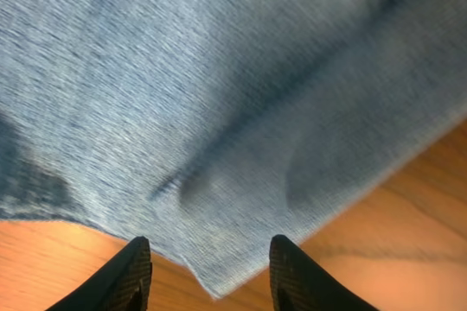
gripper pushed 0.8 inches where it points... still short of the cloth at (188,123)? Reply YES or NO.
YES
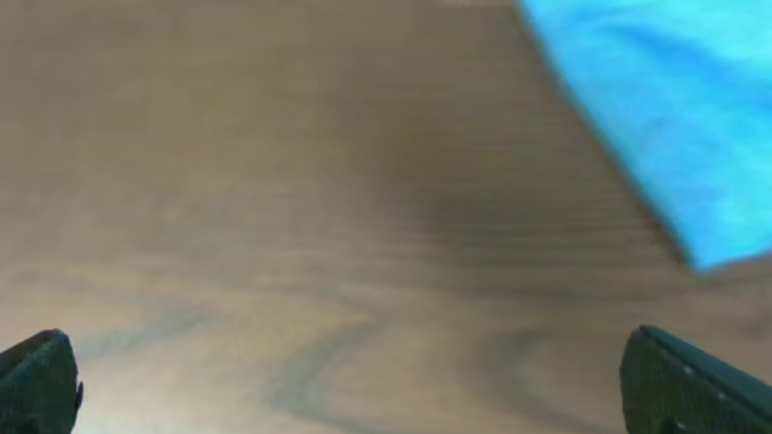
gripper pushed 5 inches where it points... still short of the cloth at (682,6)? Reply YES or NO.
YES
